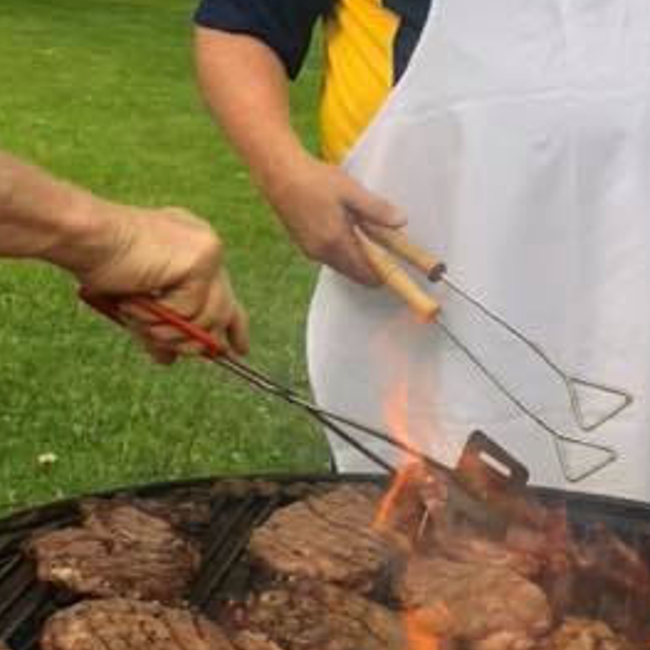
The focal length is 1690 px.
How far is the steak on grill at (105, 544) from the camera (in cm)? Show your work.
Edge pixels: (30, 544), (200, 554)
Real size ≈ 24.4 cm
Apparent size = √((200 − 30)² + (554 − 544)²) = 170 px
Depth = focal length × real size ÷ apparent size = 1690 × 24.4 ÷ 170 = 242.6 cm
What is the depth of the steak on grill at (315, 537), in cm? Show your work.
Edge pixels: (249, 538), (401, 538)
Real size ≈ 22.3 cm
Apparent size = 401 − 249 = 152 px
Depth = focal length × real size ÷ apparent size = 1690 × 22.3 ÷ 152 = 247.9 cm
